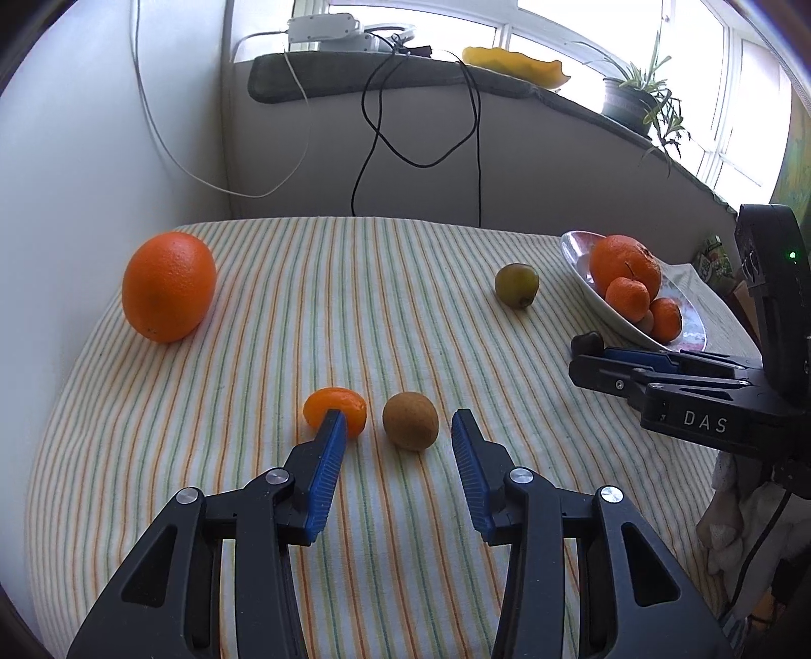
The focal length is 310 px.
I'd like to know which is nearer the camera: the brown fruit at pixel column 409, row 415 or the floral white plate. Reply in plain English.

Out of the brown fruit at pixel column 409, row 415 and the floral white plate, closest to the camera is the brown fruit.

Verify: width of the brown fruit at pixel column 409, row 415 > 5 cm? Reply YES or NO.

NO

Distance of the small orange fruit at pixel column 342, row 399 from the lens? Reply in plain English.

The small orange fruit at pixel column 342, row 399 lies at roughly 13.1 cm from the camera.

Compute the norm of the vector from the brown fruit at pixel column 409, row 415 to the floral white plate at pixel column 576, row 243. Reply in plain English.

The brown fruit at pixel column 409, row 415 and the floral white plate at pixel column 576, row 243 sit about 25.3 cm from each other.

